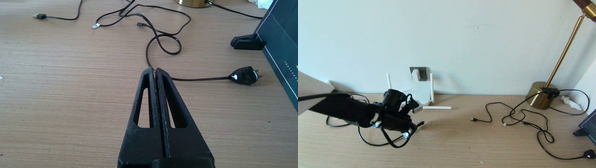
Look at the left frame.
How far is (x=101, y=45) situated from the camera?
35.3cm

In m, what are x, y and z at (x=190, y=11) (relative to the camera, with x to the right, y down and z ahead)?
(0.105, -0.183, 0.453)

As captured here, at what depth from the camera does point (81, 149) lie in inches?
8.86

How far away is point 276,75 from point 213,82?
0.403ft

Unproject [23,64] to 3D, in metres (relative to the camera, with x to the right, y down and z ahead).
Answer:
(-0.228, -0.035, 0.308)

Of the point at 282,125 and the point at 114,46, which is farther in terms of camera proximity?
the point at 114,46

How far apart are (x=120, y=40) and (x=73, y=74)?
0.122 metres

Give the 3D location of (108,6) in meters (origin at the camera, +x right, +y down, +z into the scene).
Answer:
(-0.105, -0.199, 0.447)

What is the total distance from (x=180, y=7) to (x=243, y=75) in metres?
0.261

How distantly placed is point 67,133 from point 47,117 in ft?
0.140

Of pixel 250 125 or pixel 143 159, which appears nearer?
pixel 143 159

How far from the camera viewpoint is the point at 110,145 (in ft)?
0.761

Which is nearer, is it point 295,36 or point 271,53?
point 295,36

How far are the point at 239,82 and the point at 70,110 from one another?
0.900 feet

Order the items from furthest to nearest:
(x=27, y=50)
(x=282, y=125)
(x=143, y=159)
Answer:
(x=27, y=50) → (x=282, y=125) → (x=143, y=159)

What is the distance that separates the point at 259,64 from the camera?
347 millimetres

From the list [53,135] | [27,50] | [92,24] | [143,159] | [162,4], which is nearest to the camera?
[143,159]

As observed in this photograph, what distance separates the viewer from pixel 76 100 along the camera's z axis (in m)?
0.271

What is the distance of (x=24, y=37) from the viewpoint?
353mm

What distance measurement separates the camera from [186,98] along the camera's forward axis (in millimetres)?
286

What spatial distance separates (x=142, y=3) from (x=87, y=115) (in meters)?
0.341

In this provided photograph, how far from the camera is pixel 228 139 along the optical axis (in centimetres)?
24.9

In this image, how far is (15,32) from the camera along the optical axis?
1.188 ft
